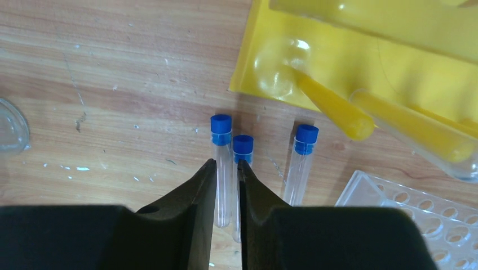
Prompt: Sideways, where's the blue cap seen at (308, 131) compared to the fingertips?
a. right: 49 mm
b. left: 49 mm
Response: a

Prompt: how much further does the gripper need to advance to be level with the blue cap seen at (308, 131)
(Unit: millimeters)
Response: 13 mm

